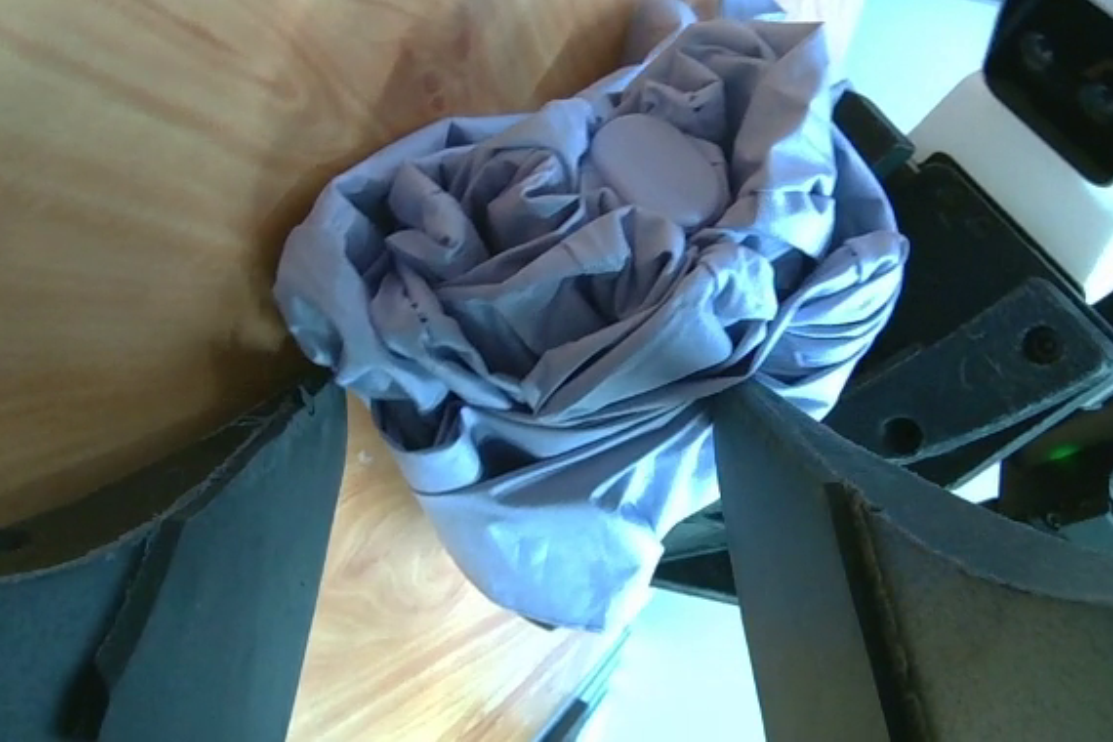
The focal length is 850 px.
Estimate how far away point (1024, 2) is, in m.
0.177
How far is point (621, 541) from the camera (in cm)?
14.1
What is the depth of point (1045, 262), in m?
0.186
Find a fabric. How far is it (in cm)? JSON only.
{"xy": [625, 248], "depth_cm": 12.0}
